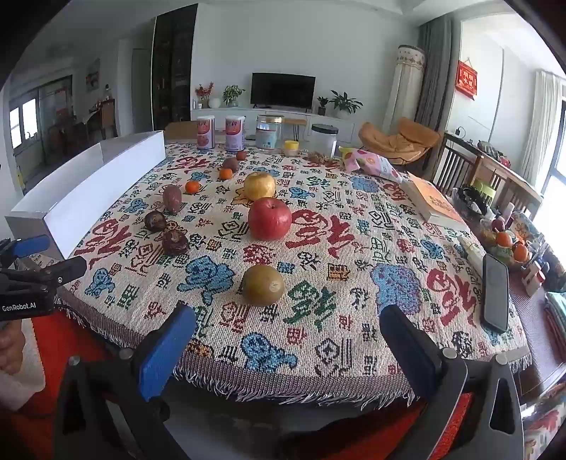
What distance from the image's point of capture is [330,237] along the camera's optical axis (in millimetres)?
359

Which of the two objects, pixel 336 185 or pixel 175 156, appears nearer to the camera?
pixel 336 185

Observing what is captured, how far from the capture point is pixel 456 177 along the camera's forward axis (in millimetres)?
1547

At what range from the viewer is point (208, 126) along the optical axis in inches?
24.22

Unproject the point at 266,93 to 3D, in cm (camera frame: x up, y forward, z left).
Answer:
(202.4, 244.7, 26.5)

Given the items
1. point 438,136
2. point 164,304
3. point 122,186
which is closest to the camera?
point 164,304

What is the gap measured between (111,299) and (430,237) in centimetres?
57.4

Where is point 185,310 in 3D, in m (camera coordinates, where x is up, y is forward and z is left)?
(-0.034, 0.098, 0.051)

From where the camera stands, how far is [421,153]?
5.734 ft

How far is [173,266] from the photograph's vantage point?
0.28 meters

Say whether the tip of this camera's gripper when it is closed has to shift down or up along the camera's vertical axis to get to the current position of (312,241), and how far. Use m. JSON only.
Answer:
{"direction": "up", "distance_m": 0.040}

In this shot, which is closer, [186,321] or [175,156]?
[186,321]

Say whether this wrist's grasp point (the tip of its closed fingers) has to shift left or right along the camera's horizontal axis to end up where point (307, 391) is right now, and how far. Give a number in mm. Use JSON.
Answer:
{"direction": "right", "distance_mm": 20}

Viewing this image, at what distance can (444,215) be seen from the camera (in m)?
0.42

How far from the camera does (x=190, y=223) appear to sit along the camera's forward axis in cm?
34.8

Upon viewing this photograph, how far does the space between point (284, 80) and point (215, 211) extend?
9.348 feet

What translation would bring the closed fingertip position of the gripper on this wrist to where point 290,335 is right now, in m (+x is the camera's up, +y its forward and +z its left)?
(-0.063, 0.092, -0.003)

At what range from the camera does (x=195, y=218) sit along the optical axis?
0.36 m

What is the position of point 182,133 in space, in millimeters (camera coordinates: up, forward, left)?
(1524, 2502, 1451)

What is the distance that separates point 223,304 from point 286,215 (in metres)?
0.15

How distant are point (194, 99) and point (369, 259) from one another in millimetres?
3382

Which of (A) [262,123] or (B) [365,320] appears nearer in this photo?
(B) [365,320]

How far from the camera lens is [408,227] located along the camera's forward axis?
0.41 meters

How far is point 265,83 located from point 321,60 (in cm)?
82.0

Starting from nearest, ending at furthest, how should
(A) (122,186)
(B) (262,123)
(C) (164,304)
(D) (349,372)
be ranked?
(D) (349,372)
(C) (164,304)
(A) (122,186)
(B) (262,123)

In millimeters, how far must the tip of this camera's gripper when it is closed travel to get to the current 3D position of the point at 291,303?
130

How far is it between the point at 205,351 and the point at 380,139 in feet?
7.64
